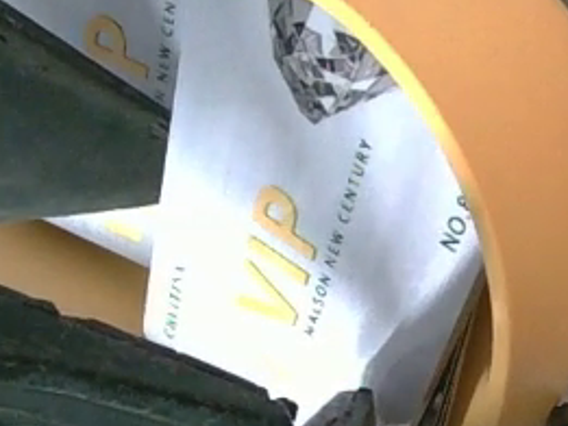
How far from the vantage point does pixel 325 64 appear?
0.132 m

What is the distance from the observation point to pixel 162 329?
0.572 feet

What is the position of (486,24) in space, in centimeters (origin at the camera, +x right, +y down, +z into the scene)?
(2.3, -2.2, 10.8)

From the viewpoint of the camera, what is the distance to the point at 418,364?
0.458 feet

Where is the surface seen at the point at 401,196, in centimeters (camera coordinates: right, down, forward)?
(1.7, -0.2, 13.1)

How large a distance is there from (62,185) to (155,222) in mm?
20

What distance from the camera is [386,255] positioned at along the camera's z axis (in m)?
0.136

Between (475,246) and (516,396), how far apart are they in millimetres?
23

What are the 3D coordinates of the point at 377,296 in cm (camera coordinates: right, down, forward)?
(1.4, 1.2, 14.0)

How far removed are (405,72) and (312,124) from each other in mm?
40

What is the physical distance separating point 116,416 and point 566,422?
5.7cm

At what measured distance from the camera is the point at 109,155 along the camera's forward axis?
0.538 ft

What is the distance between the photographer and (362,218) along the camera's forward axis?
0.448 ft

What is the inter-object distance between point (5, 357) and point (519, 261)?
0.052 meters

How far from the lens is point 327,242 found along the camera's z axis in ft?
0.468

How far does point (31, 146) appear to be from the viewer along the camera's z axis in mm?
160

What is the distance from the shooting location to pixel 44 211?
0.169m

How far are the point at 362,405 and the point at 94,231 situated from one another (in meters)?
0.076
